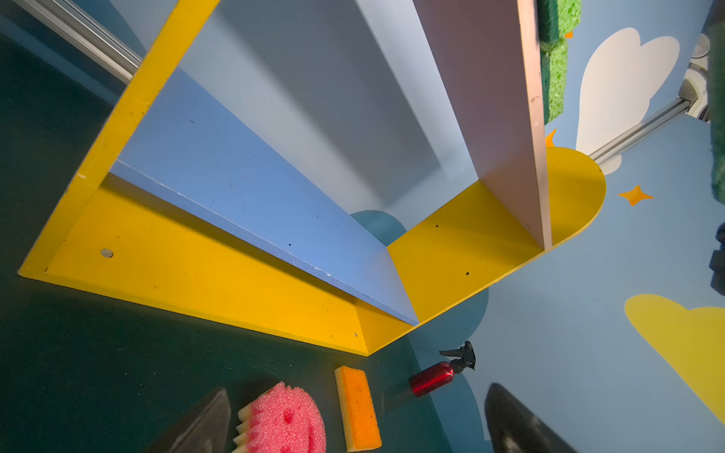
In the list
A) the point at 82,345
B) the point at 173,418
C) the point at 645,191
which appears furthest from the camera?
the point at 645,191

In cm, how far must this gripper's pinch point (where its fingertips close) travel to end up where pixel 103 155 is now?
19.9

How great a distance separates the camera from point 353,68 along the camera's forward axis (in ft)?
1.416

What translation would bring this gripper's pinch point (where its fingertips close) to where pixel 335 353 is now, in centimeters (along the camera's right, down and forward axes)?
(-3.8, 12.7, 37.8)

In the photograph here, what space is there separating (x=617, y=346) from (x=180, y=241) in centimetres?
90.1

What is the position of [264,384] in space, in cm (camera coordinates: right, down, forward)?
(-11.8, 15.8, 32.4)

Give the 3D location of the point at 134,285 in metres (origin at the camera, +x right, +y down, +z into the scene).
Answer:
(-0.222, 0.032, 0.254)

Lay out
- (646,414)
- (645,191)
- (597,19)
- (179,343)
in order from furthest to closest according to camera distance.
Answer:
(645,191), (646,414), (597,19), (179,343)

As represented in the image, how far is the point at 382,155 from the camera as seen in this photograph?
1.843ft

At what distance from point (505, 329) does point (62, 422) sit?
0.841 meters

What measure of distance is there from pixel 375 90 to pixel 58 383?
20.66 inches

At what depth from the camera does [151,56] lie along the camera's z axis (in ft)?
0.438

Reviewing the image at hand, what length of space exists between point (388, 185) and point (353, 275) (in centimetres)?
32.7

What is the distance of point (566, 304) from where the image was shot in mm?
668

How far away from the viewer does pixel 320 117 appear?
47.1 cm

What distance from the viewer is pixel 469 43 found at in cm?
24.9

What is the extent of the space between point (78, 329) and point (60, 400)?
52 mm

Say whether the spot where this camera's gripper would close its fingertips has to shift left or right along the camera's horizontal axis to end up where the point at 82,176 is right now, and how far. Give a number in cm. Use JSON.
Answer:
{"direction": "left", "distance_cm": 17.5}

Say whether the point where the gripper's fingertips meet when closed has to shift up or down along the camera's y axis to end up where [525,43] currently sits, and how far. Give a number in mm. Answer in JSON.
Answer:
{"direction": "up", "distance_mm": 190}

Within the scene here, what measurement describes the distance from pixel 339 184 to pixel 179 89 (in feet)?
1.163

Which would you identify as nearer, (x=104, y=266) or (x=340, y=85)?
(x=104, y=266)

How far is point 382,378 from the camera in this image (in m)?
0.559

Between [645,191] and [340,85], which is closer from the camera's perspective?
[340,85]

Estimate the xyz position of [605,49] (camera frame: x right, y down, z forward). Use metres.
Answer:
(0.511, -0.387, 0.523)

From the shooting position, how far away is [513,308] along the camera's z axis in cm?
73.1

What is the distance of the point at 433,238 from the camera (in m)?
0.559

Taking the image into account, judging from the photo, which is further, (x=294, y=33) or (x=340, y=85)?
(x=340, y=85)
